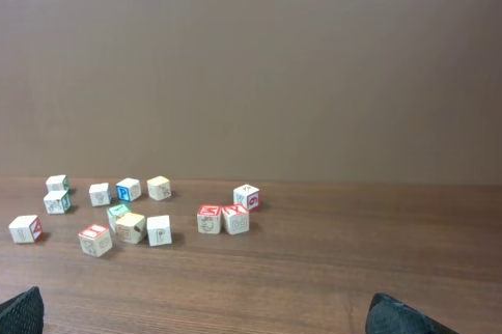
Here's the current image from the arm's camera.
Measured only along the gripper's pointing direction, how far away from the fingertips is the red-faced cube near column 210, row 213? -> about 0.341 m
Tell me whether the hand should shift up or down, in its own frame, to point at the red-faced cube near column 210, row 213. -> down
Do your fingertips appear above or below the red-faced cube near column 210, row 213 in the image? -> below
